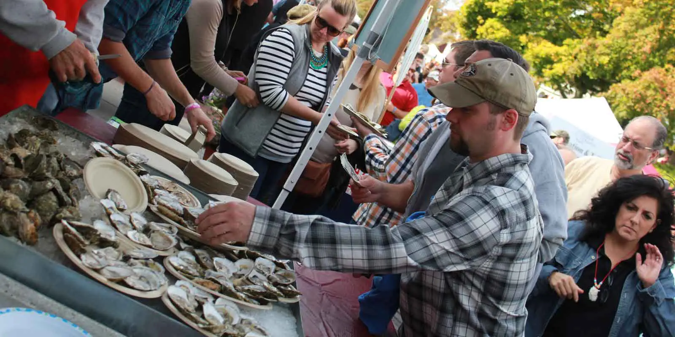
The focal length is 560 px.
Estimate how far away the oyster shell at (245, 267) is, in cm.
169.7
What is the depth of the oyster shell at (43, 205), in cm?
132.0
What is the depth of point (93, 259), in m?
1.242
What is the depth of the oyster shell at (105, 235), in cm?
138.5
